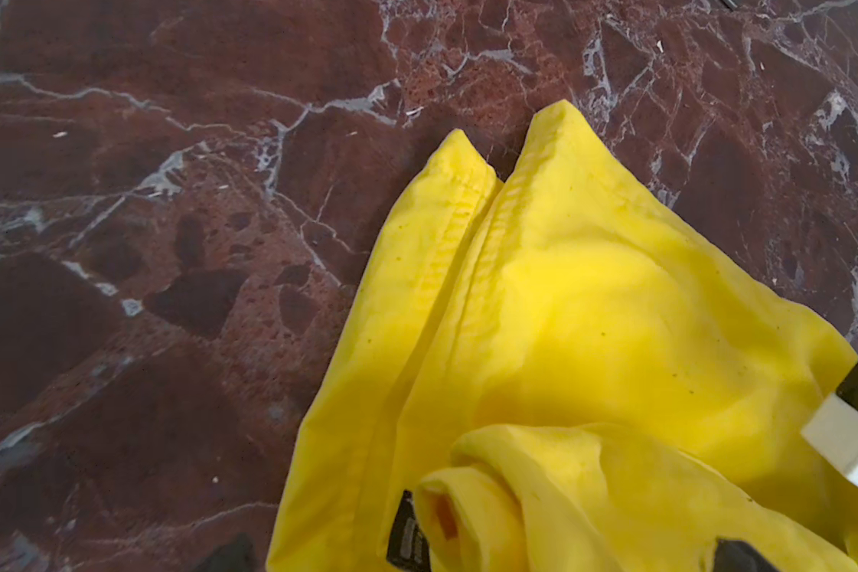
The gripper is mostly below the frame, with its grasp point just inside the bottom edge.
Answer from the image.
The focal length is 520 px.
**Distance, please: fingertips to the fabric at 571,381.
(A) 78 mm (B) 135 mm (C) 44 mm**
B

**Is the small dark label at 408,554 to your left, gripper-wise?
(A) Yes (B) No**
A

**How far forward is the small dark label at 408,554, measured from the fingertips along where the gripper points?
(A) 6 mm (B) 48 mm (C) 24 mm (D) 12 mm**
B

